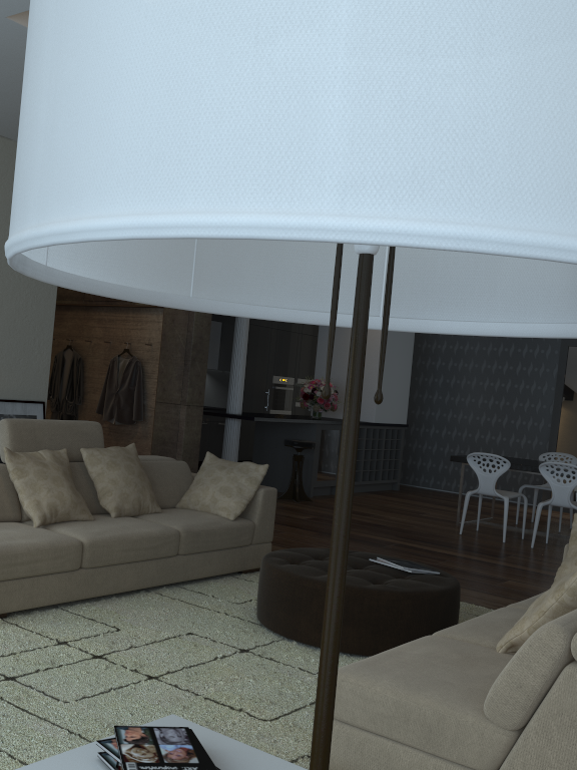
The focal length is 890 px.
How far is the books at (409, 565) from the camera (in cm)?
481.4
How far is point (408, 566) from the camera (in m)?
4.792
